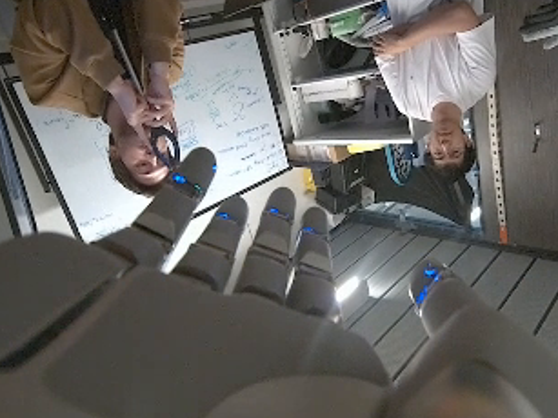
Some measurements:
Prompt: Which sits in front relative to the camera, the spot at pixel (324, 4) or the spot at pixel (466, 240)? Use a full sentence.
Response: In the depth comparison of the spot at pixel (324, 4) and the spot at pixel (466, 240), the closer one is the spot at pixel (324, 4).

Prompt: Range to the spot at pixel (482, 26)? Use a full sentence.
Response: The camera is separated from the spot at pixel (482, 26) by 157 centimeters.

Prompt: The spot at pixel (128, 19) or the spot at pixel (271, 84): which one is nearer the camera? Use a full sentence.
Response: Between the spot at pixel (271, 84) and the spot at pixel (128, 19), the nearer to the camera turns out to be the spot at pixel (128, 19).

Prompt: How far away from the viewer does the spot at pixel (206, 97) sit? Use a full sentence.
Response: The range from the camera to the spot at pixel (206, 97) is 210 centimeters.

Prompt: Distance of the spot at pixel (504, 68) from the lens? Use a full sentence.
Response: In this image, the depth of the spot at pixel (504, 68) is roughly 194 centimeters.

